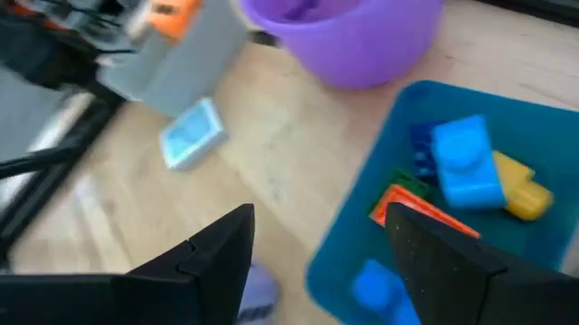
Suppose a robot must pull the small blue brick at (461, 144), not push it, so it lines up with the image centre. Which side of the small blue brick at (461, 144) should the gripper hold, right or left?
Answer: left
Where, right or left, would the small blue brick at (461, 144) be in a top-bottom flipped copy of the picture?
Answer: right
